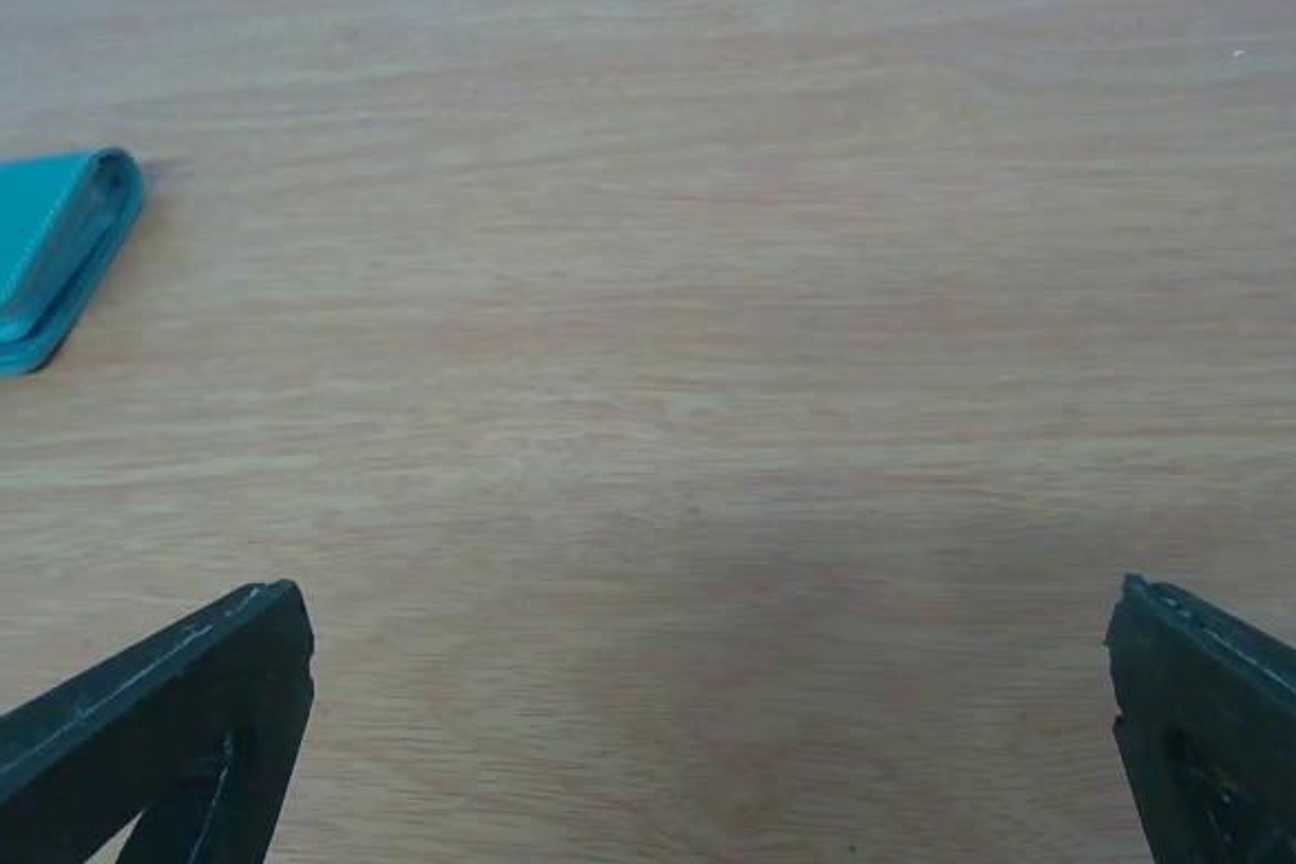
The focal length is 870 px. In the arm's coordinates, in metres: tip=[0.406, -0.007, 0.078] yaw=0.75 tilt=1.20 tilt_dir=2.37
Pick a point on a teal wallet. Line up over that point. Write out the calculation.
Teal wallet: pixel (71, 206)
Where the gripper would land: (751, 795)
Gap right in the image ~ -0.186 m
Gap up in the image ~ 0.148 m
Image right, in the arm's axes = (cos(yaw), sin(yaw)) = (cos(0.75), sin(0.75)) = (0.732, 0.682)
Image up, in the arm's axes = (-sin(yaw), cos(yaw)) = (-0.682, 0.732)
Move = gap right * image right + gap up * image up = -0.186 * (0.732, 0.682) + 0.148 * (-0.682, 0.732) = (-0.237, -0.019) m
Target = tip + move = (0.406, -0.007) + (-0.237, -0.019) = (0.169, -0.026) m
Distance to move = sqrt((-0.237)**2 + (-0.019)**2) = 0.238 m
Lined up to begin with (within 0.02 m)? 0.238 >= 0.02, so no
